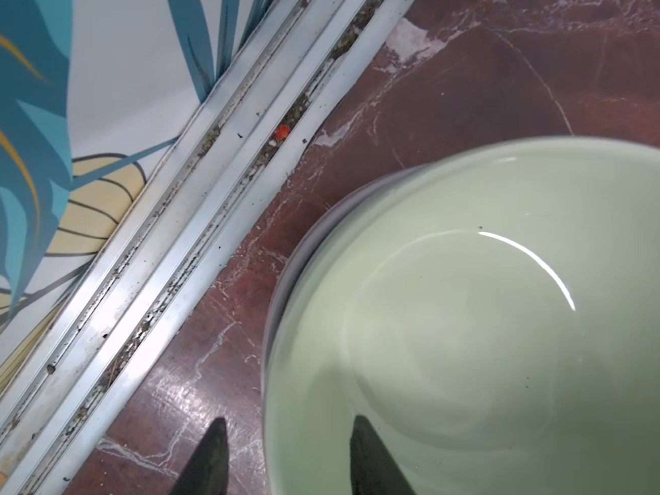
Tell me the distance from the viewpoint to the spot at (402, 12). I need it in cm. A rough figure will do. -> 19 centimeters
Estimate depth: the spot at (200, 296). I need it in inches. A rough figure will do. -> 7 inches
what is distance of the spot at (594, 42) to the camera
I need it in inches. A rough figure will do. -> 8 inches
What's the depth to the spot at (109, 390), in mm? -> 197 millimeters
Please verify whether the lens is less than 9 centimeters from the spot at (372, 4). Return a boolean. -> false
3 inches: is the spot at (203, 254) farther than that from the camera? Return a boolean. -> true
